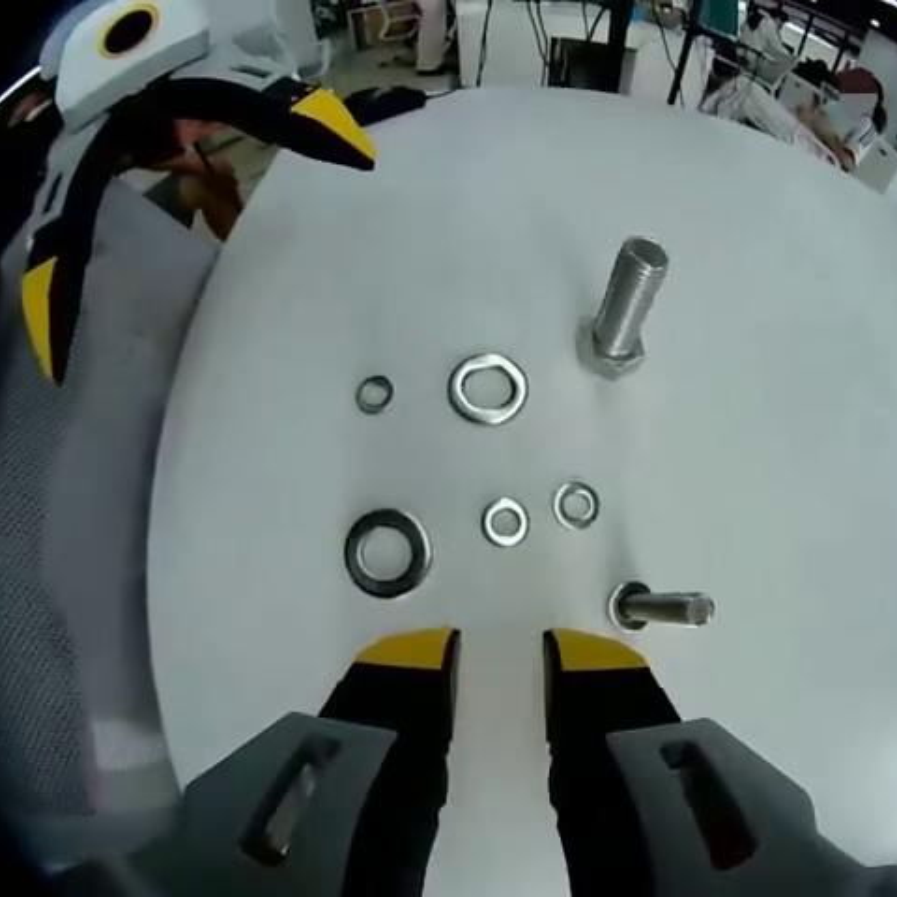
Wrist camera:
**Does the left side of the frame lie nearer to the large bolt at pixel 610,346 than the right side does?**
No.

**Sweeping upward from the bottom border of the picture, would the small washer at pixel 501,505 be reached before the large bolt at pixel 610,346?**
Yes.

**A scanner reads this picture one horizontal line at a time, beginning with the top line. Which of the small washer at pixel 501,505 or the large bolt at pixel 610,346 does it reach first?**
The large bolt.

